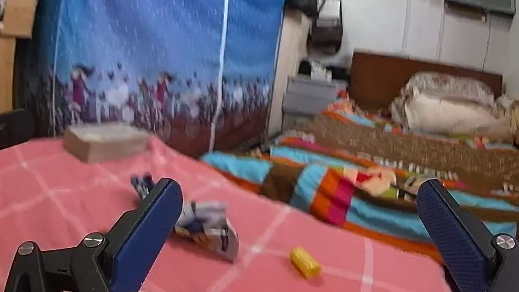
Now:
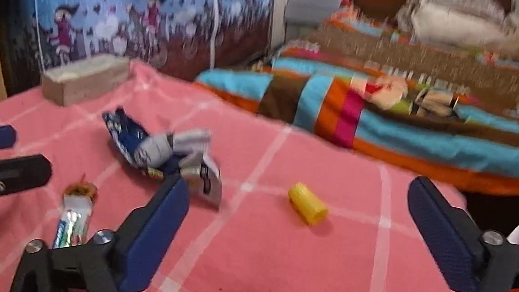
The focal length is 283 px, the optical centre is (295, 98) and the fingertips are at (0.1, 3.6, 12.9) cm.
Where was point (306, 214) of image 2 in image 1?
[303, 269]
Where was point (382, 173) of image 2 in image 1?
[366, 243]
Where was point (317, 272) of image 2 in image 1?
out of view
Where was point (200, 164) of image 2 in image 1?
[221, 227]
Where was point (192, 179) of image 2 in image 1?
[212, 239]
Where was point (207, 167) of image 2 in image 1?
[228, 229]
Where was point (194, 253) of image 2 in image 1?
[215, 291]
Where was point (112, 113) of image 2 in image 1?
[140, 179]
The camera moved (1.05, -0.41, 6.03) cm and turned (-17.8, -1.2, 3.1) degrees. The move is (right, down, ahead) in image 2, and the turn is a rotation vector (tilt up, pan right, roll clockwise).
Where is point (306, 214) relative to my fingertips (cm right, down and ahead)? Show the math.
Match in image 1: (303, 269)
Lens distortion: too large to triangulate
Depth by eye ≈ 17.6 cm
Right of the camera ≈ 0.7 cm
Down from the camera ≈ 7.6 cm
Offset = (right, down, depth) - fingertips = (0.7, 7.6, 17.6) - (0.1, 3.6, 12.9) = (0.6, 4.0, 4.7) cm
Between the fingers? no
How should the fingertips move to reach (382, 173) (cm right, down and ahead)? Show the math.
Match in image 1: (366, 243)
Lens distortion: too large to triangulate
Depth by eye ≈ 24.4 cm
Right of the camera ≈ 7.9 cm
Down from the camera ≈ 6.8 cm
Offset = (right, down, depth) - fingertips = (7.9, 6.8, 24.4) - (0.1, 3.6, 12.9) = (7.8, 3.2, 11.5) cm
Between the fingers? no
